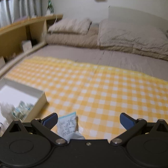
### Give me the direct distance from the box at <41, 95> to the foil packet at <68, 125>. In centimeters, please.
13.5 centimeters

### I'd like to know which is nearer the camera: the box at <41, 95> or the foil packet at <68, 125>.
the foil packet

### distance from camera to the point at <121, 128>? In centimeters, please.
23.6 centimeters

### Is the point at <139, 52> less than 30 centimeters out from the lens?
no

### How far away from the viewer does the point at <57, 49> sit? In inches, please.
30.2 inches

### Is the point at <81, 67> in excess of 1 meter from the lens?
no

